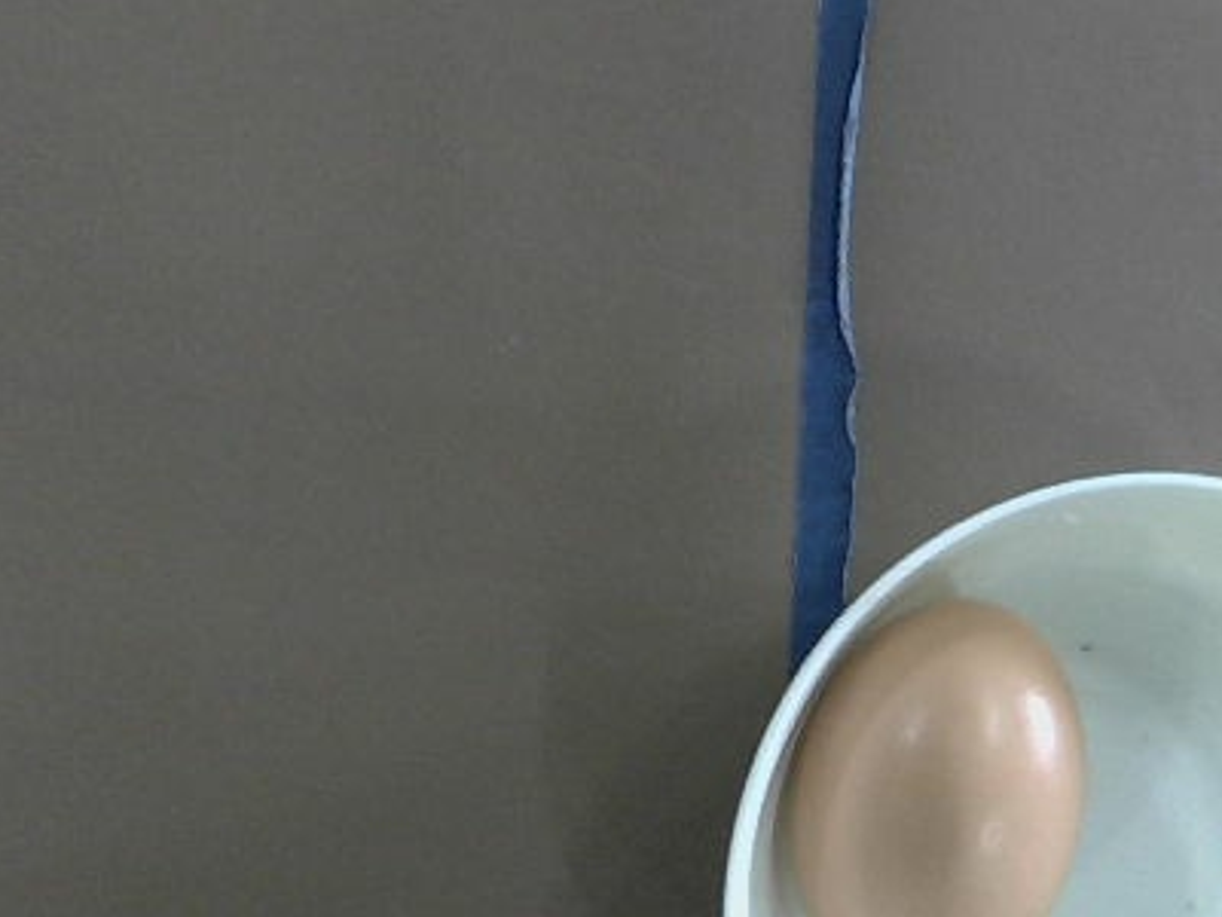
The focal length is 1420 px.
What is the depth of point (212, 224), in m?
0.24
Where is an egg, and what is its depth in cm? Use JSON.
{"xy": [933, 805], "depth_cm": 20.2}
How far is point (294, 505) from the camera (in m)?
0.24
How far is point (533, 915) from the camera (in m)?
0.23
